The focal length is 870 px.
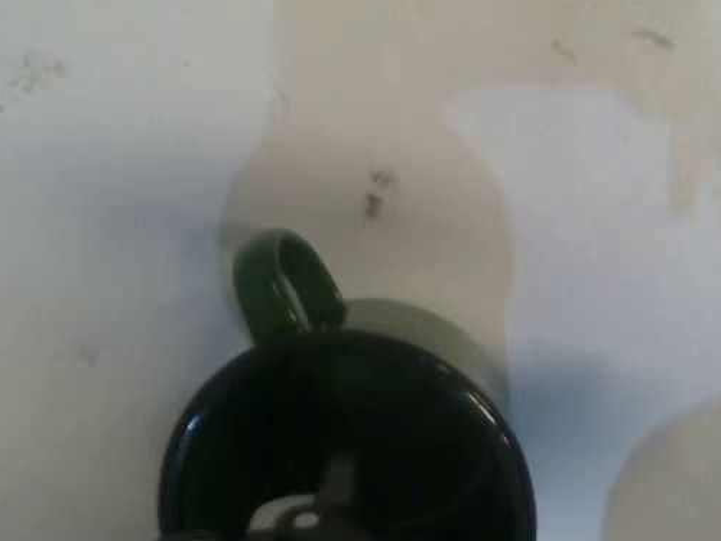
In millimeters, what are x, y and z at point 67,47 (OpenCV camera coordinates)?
(-88, -67, 270)

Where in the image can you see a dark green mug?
[344,441]

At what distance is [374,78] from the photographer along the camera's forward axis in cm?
25.9

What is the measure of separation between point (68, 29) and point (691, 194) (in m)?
0.190

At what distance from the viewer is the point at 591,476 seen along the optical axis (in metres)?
0.270

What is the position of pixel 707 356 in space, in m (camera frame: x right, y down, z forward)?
(0.104, 0.026, 0.259)

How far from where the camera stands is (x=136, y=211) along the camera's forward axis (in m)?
0.276

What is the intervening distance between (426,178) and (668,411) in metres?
0.102

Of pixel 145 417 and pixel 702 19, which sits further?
pixel 145 417

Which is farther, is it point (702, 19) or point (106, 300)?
point (106, 300)

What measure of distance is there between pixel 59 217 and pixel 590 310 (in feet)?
0.546

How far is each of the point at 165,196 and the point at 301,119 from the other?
49 millimetres

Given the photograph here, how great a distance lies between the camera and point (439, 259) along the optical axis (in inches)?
10.45

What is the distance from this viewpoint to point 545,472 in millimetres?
272

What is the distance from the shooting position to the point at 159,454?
28.9 cm

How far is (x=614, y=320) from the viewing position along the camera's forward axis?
26.1 centimetres

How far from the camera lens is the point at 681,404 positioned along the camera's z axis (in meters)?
0.263
